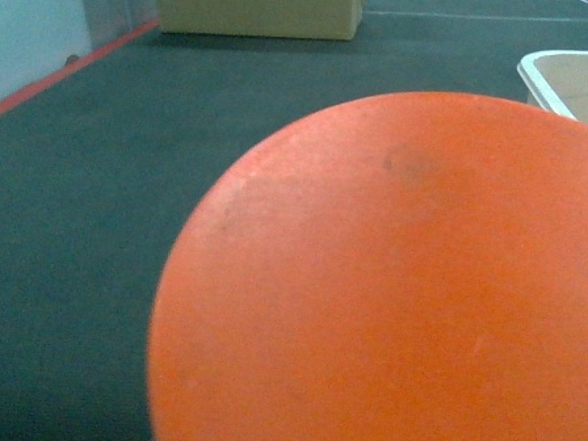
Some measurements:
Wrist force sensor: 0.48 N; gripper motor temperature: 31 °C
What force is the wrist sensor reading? 0.48 N
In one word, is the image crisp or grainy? Grainy
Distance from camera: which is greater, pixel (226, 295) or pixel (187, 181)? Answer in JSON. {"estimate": "pixel (187, 181)"}
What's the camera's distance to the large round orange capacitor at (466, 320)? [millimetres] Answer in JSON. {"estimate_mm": 61}
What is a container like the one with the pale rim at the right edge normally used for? It is normally used to hold or store things.
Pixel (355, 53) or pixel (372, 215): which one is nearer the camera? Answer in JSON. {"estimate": "pixel (372, 215)"}
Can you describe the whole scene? A smooth, rounded orange object fills much of the foreground, with a faint dark smudge near its top. Behind it is a dark floor, with a tan box-like object at the back and part of a pale-rimmed container on the right. A red strip runs along the base of a pale surface on the left.
